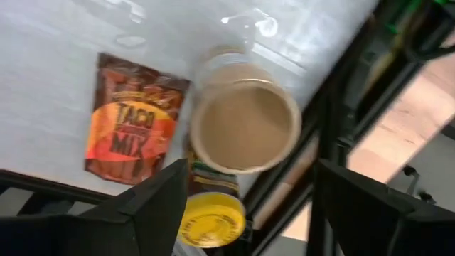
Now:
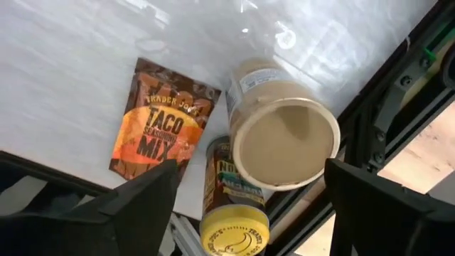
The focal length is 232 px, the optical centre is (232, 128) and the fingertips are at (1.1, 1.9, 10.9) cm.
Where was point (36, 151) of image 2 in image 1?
[10, 160]
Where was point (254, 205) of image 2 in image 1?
[227, 191]
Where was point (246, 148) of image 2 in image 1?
[207, 134]
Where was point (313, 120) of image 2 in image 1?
[273, 102]
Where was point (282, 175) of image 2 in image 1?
[247, 158]
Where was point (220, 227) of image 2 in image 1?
[191, 216]
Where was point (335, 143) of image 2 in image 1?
[296, 122]
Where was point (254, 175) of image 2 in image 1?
[219, 161]
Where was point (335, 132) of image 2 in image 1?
[294, 112]
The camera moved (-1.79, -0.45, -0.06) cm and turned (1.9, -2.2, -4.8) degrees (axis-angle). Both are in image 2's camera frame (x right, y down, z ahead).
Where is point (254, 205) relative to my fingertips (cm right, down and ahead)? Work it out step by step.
In image 1: (227, 191)
Lens distortion: small
Without the rotation = (227, 191) rotated by (-1.9, 2.2, 4.8) degrees = (230, 199)
Parallax in x = 230 − 254 = -24 px
Pixels from centre = 230 − 232 = -2 px
Depth = (focal length × move right − pixels from centre × move ahead) ÷ parallax = (232 × (-1.79) − (-2) × (-0.06)) ÷ (-24) = (-415.28 − 0.12) ÷ (-24) = -415.4 ÷ (-24) = 17.3 cm
Right of the camera = (x − centre x) × depth ÷ focal length = (254 − 232) × 17.3 ÷ 232 = 1.6 cm
Down from the camera = (y − centre y) × depth ÷ focal length = (205 − 128) × 17.3 ÷ 232 = 5.7 cm
From the fingertips = (right, down, depth) − fingertips = (1.6, 5.7, 17.3) − (1.1, 1.9, 10.9) = (0.5, 3.8, 6.4) cm
Between the fingers? no
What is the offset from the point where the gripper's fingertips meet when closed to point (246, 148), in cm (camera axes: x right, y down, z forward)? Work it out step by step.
In image 1: (207, 134)
Lens distortion: small
Without the rotation = (207, 134) rotated by (-1.9, 2.2, 4.8) degrees = (215, 140)
Parallax in x = 215 − 246 = -31 px
Pixels from centre = 215 − 232 = -17 px
Depth = (focal length × move right − pixels from centre × move ahead) ÷ parallax = (232 × (-1.79) − (-17) × (-0.06)) ÷ (-31) = (-415.28 − 1.02) ÷ (-31) = -416.3 ÷ (-31) = 13.4 cm
Right of the camera = (x − centre x) × depth ÷ focal length = (246 − 232) × 13.4 ÷ 232 = 0.8 cm
Down from the camera = (y − centre y) × depth ÷ focal length = (148 − 128) × 13.4 ÷ 232 = 1.2 cm
From the fingertips = (right, down, depth) − fingertips = (0.8, 1.2, 13.4) − (1.1, 1.9, 10.9) = (-0.3, -0.7, 2.5) cm
Between the fingers? no
